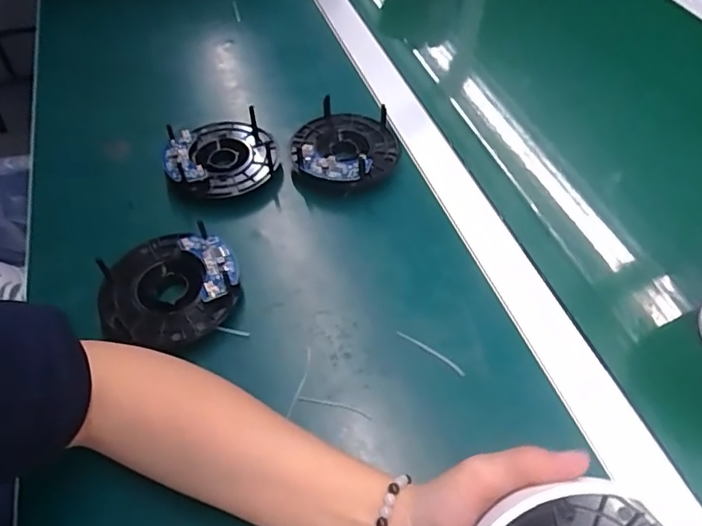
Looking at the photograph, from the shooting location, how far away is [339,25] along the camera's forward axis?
946mm

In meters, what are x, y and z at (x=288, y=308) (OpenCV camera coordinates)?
(-0.048, 0.034, 0.403)

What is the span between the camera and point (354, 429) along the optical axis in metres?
0.35

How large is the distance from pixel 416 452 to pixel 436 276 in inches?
5.40

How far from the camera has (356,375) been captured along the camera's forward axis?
370mm

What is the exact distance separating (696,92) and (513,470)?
932 mm

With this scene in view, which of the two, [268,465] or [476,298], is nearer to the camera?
[268,465]

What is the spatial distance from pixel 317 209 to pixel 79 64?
0.65 meters

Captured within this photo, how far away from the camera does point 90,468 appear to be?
0.30m

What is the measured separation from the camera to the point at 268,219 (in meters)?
0.47

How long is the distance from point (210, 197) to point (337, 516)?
29.1 cm

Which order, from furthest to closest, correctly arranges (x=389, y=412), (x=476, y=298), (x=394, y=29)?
(x=394, y=29), (x=476, y=298), (x=389, y=412)

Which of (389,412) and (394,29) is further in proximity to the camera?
(394,29)

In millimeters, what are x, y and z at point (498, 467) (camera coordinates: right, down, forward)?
(68, 94, 243)

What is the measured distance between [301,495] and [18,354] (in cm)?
16.7

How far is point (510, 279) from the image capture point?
1.53 meters

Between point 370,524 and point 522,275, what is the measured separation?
4.389 ft

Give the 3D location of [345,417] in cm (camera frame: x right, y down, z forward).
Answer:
(-0.4, 10.3, 35.4)

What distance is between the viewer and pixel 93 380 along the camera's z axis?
11.85 inches

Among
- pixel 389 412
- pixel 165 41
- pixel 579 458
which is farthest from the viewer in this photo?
pixel 165 41

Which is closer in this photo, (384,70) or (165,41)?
(165,41)

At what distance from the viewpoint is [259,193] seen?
0.48m

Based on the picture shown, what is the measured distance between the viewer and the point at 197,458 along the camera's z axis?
0.956 ft
